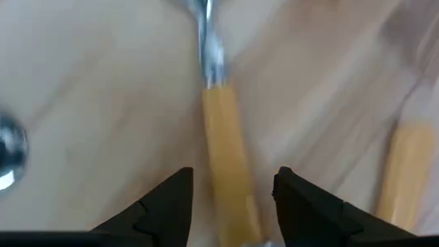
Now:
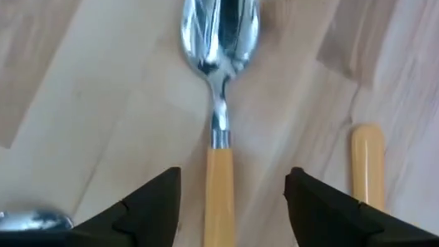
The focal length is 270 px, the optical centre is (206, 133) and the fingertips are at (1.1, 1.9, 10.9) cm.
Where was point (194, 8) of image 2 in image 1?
out of view
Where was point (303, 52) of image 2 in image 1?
[365, 20]
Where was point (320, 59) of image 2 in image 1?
[383, 35]
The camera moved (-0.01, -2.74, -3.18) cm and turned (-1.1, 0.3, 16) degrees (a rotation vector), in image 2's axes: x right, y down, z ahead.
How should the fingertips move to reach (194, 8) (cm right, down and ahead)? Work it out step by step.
Same point in image 1: out of view, so can't triangulate
Depth by eye ≈ 14.3 cm
Right of the camera = (x − centre x) × depth ÷ focal length = (194 − 206) × 14.3 ÷ 270 = -0.6 cm
Down from the camera = (y − centre y) × depth ÷ focal length = (8 − 133) × 14.3 ÷ 270 = -6.6 cm
Offset = (right, down, depth) − fingertips = (-0.6, -6.6, 14.3) − (1.1, 1.9, 10.9) = (-1.7, -8.5, 3.4) cm
Between the fingers? no
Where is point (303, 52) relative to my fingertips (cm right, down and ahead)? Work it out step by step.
Same point in image 1: (365, 20)
Lens distortion: small
Without the rotation = (365, 20) rotated by (1.1, -0.3, -16) degrees = (326, -25)
Disparity in y = -25 − 52 = -77 px
Pixels from centre = -25 − 133 = -158 px
Depth = (focal length × move down − pixels from centre × move ahead) ÷ disparity = (270 × (-2.74) − (-158) × (-3.18)) ÷ (-77) = (-739.8 − 502.44) ÷ (-77) = -1242.24 ÷ (-77) = 16.1 cm
Right of the camera = (x − centre x) × depth ÷ focal length = (303 − 206) × 16.1 ÷ 270 = 5.8 cm
Down from the camera = (y − centre y) × depth ÷ focal length = (52 − 133) × 16.1 ÷ 270 = -4.8 cm
Offset = (right, down, depth) − fingertips = (5.8, -4.8, 16.1) − (1.1, 1.9, 10.9) = (4.7, -6.7, 5.2) cm
Between the fingers? no
